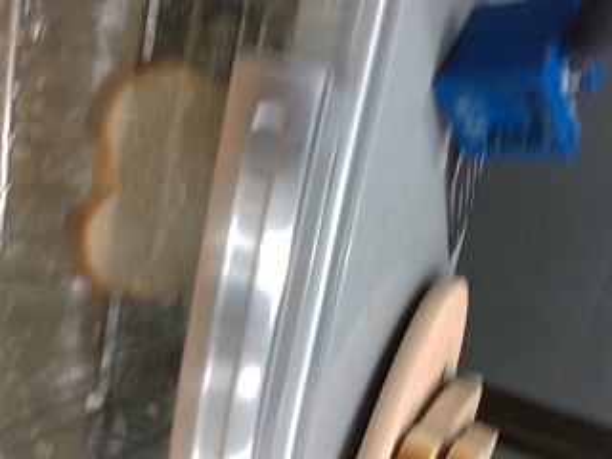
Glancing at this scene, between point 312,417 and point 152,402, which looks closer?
point 312,417

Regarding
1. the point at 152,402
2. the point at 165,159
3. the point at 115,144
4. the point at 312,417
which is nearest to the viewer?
the point at 312,417

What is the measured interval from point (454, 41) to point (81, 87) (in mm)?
185

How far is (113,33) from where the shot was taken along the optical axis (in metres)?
0.303

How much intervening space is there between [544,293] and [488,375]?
3.18 inches

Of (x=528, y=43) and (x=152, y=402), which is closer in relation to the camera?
(x=528, y=43)

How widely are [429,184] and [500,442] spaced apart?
16.5cm

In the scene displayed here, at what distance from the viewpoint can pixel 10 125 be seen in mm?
267

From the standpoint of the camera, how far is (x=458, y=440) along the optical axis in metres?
0.243

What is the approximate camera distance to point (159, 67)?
0.231 metres

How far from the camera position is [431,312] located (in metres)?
0.255

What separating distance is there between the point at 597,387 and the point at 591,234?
0.375 feet

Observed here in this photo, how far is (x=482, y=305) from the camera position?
482mm

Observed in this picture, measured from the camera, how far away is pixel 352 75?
167mm

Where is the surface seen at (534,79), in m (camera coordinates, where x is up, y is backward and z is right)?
(0.047, -0.187, 0.070)

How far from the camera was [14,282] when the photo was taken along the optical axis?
29.1 cm

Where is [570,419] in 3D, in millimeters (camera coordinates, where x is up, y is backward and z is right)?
(-103, -316, 137)

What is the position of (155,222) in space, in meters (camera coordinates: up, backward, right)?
(0.002, -0.252, -0.068)

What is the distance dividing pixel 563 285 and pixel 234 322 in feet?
1.266

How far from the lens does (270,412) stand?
184 mm

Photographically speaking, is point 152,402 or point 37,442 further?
point 152,402

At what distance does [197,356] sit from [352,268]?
0.242 ft

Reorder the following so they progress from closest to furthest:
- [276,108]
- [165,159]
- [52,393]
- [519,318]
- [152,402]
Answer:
1. [276,108]
2. [165,159]
3. [52,393]
4. [152,402]
5. [519,318]
